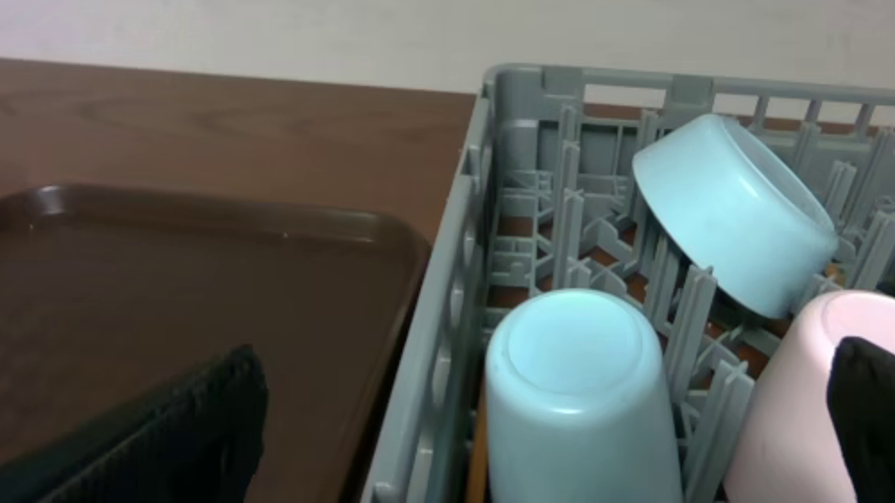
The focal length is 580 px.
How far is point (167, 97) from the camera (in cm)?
56.6
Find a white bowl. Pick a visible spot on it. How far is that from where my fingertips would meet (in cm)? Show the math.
Where the fingertips would meet: at (531, 390), depth ≈ 9.5 cm
White bowl: at (740, 213), depth ≈ 27.2 cm
Forward = object depth − fingertip depth = 27.2 − 9.5 = 17.7 cm
Right of the fingertips ≈ 9.7 cm
Down from the fingertips ≈ -1.8 cm
Distance = √(forward² + right² + down²) = √(17.7² + 9.7² + (-1.8)²) = 20.3 cm
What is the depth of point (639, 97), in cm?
42.8
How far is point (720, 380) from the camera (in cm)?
20.5
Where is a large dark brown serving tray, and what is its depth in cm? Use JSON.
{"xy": [127, 280], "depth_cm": 34.3}
